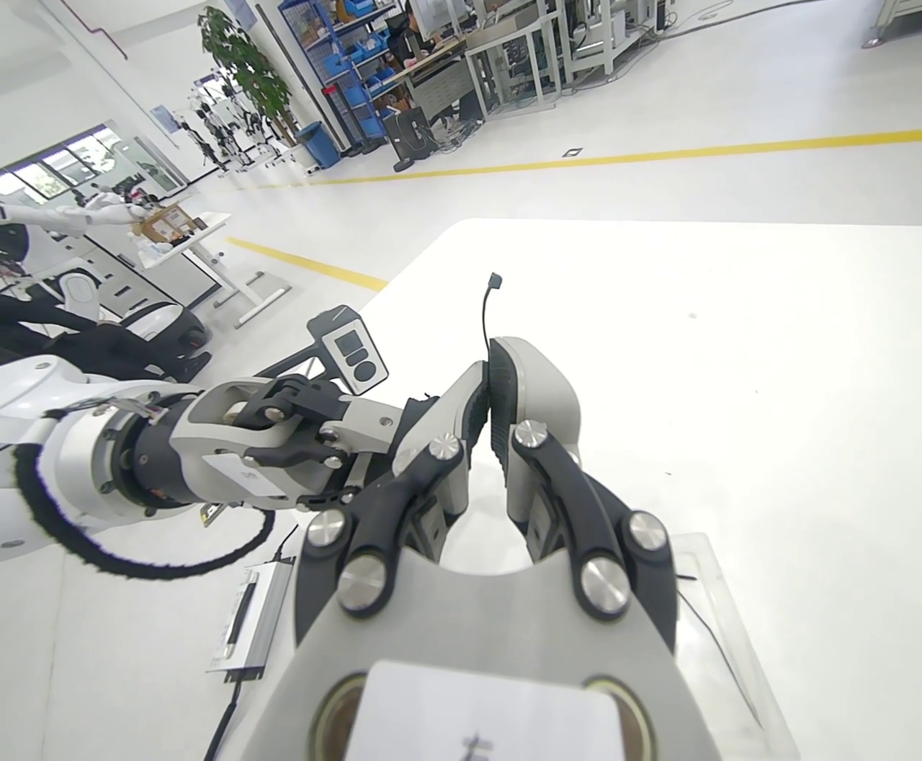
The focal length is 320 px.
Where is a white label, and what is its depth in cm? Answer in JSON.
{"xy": [414, 712], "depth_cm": 4.4}
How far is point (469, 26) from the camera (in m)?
3.485
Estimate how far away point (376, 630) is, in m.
0.053
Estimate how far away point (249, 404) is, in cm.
14.7
